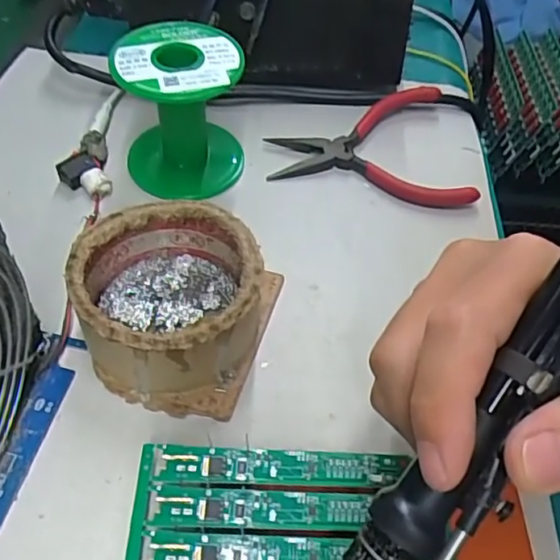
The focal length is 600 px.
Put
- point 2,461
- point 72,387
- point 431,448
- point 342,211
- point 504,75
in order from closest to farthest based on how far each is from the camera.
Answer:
point 431,448 < point 2,461 < point 72,387 < point 342,211 < point 504,75

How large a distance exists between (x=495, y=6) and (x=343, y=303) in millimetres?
788

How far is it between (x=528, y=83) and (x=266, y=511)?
2.167ft

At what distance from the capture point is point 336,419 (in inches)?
10.59

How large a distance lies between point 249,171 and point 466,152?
0.144 m

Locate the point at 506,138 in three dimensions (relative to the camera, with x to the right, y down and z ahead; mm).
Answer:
(270, -169, 711)

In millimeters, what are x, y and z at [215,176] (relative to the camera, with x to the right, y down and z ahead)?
(-39, -63, 362)

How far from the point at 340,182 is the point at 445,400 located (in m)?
0.218

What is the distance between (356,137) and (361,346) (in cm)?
14.8

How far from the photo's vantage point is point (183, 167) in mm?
355

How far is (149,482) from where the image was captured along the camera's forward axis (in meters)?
0.234

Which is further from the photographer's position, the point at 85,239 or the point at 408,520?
the point at 85,239

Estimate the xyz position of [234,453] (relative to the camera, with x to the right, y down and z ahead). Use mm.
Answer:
(-19, 71, 243)

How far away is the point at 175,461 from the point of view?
0.783 feet

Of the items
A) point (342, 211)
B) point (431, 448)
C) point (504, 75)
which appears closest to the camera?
point (431, 448)

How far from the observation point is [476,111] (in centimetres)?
41.6

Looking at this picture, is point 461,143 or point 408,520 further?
point 461,143

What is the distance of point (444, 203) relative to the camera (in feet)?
1.155

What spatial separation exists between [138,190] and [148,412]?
0.141m

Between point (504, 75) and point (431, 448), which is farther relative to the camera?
point (504, 75)

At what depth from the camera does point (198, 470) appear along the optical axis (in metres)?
0.238

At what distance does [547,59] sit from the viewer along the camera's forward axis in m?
0.743

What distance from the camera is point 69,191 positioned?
1.133 ft
